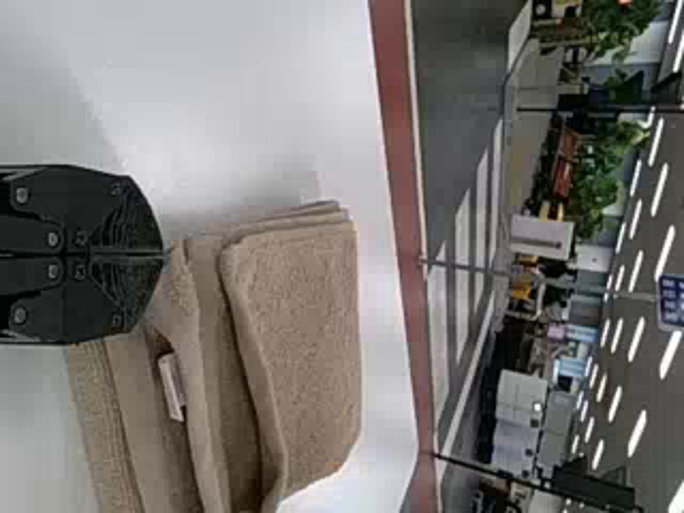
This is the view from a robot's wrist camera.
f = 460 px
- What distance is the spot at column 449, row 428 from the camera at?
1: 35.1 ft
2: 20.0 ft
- 2
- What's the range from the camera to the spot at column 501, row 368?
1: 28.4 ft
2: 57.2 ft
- 1
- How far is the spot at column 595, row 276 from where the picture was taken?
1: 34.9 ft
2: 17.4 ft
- 1
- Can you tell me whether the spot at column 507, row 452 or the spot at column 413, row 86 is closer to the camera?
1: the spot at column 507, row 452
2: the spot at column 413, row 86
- 2
